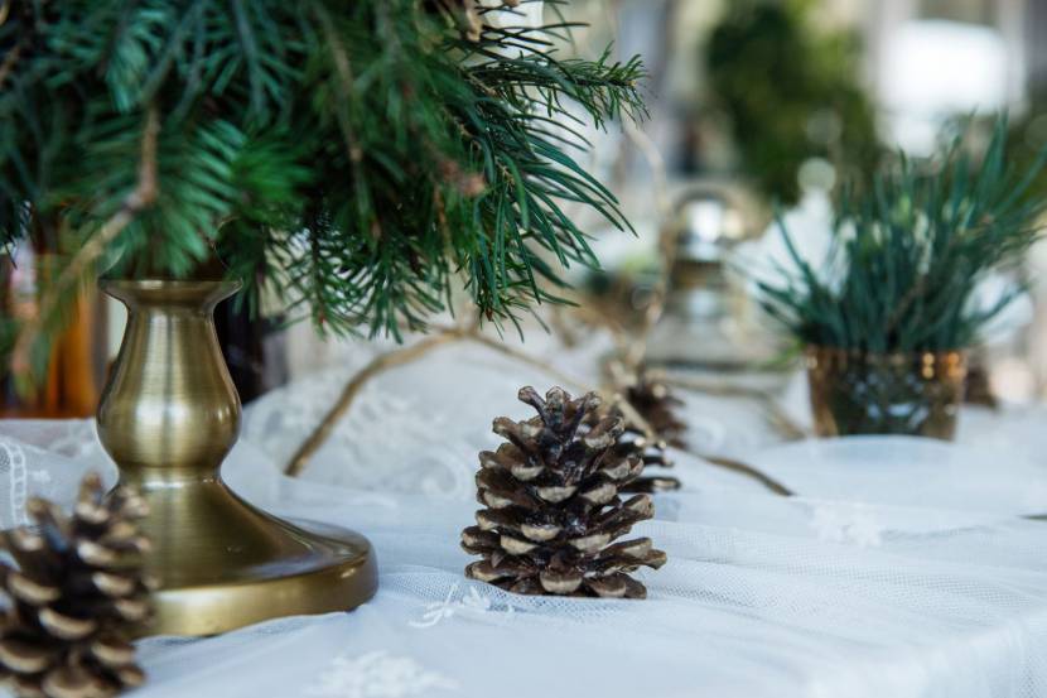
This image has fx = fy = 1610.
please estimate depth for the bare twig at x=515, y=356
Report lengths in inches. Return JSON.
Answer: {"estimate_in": 32.3}
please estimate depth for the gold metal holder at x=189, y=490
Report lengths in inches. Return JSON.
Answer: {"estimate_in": 21.4}
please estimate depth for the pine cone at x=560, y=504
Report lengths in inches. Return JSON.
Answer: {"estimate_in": 22.2}
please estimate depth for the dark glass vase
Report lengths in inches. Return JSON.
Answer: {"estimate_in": 31.2}
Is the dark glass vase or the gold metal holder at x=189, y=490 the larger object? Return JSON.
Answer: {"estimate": "gold metal holder"}
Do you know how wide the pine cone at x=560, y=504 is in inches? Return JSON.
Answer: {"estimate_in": 2.4}
